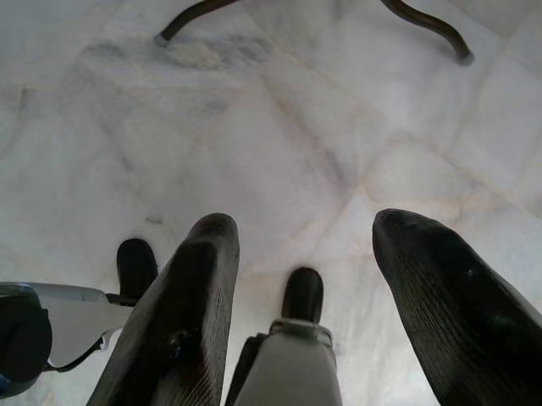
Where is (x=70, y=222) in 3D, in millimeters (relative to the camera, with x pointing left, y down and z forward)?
(406, 42, 688)

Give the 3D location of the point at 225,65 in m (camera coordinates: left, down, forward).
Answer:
(0.098, -0.286, 0.718)

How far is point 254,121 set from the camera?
703 millimetres

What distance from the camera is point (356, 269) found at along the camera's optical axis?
2.183 feet

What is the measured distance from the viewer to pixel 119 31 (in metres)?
0.75

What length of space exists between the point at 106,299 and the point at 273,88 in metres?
0.50

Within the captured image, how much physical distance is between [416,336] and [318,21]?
77.4cm

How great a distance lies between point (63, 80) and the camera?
0.74 metres

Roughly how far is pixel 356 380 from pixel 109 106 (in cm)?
73.5

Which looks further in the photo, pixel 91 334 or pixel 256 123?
pixel 256 123

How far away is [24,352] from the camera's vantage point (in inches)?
12.47

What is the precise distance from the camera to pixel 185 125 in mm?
706

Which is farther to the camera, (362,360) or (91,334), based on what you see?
(362,360)

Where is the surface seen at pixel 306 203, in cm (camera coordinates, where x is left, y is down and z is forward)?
(-6.7, 0.4, 68.1)

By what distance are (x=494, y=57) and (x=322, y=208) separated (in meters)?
0.48

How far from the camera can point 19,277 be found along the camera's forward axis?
0.68m

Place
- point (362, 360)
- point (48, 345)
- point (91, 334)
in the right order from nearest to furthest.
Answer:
point (48, 345)
point (91, 334)
point (362, 360)

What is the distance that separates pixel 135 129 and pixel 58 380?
51.2 cm

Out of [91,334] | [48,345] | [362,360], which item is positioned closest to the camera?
[48,345]

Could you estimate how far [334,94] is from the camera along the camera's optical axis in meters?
0.71

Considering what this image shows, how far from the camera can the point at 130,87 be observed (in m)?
0.72

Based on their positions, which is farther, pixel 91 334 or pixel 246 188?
pixel 246 188

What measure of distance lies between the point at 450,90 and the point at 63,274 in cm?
86.9
